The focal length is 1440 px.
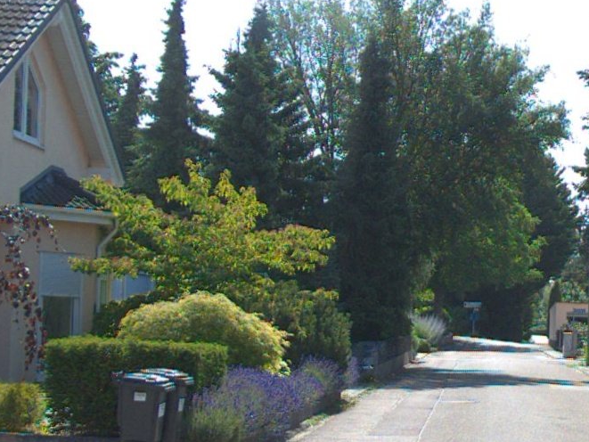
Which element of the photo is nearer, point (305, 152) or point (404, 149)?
point (305, 152)

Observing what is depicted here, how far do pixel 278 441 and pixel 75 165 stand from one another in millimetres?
11954

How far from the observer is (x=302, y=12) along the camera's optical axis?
44112 millimetres

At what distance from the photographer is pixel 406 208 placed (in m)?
40.3

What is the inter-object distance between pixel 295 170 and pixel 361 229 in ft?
7.97

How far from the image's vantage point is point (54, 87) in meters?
27.1

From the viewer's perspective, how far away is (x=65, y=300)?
93.2ft

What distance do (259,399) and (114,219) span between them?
11400mm

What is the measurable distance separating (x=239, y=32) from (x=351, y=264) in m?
7.02

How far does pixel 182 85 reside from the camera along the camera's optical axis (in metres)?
37.8

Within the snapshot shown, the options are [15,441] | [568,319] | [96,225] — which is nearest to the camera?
[15,441]

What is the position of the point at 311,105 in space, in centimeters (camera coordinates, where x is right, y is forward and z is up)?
(54, 4478, 336)

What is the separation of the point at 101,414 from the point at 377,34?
28729 mm

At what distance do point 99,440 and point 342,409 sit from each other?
10.0 m

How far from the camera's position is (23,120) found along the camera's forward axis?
25622mm

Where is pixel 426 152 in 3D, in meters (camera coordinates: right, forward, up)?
(4.34, 47.64, 2.15)

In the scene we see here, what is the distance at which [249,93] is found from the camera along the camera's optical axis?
3673 centimetres

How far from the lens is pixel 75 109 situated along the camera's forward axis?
2817cm

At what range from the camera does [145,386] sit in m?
13.1

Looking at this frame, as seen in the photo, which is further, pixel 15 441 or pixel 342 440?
pixel 342 440

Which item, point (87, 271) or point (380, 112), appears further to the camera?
point (380, 112)

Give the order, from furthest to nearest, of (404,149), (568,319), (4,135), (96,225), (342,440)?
(568,319)
(404,149)
(96,225)
(4,135)
(342,440)

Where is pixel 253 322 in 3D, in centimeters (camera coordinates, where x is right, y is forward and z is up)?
(-54, 1943, -129)
